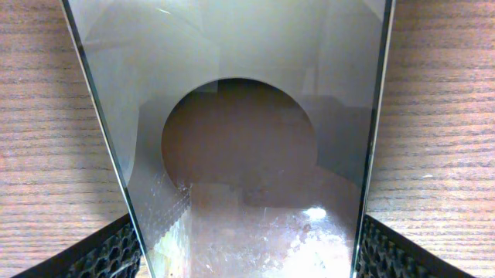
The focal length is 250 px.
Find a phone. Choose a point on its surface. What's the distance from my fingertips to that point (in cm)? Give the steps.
Where the fingertips would meet: pixel (247, 228), depth ≈ 9.5 cm
Phone: pixel (236, 83), depth ≈ 7.3 cm
Forward = object depth − fingertip depth = 7.3 − 9.5 = -2.2 cm
Right of the fingertips ≈ -0.3 cm
Down from the fingertips ≈ -5.0 cm
Distance = √(forward² + right² + down²) = √((-2.2)² + (-0.3)² + (-5.0)²) = 5.5 cm
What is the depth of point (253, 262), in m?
0.097
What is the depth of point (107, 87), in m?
0.074
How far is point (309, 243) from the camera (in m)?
0.094
